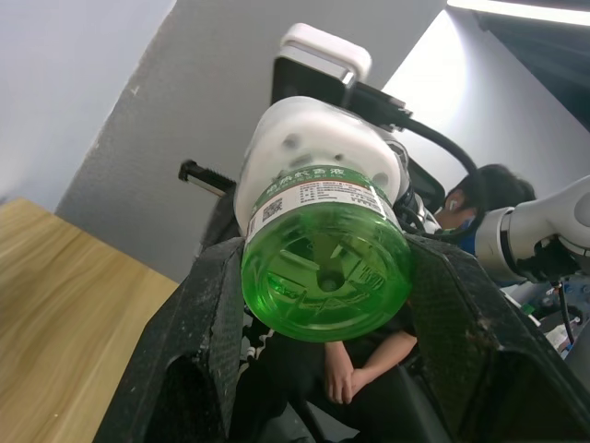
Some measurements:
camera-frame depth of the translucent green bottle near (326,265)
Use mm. ~94mm
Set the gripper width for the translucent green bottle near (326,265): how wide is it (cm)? ~4.1cm
